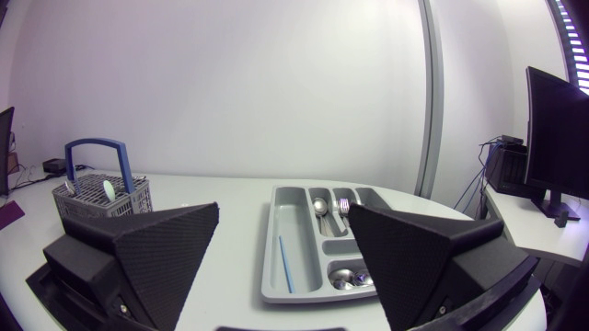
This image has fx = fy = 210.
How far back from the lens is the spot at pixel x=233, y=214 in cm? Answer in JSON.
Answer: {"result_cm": 50.3}
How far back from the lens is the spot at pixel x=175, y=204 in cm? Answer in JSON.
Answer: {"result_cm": 52.3}
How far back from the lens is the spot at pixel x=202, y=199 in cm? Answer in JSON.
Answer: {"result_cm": 57.8}
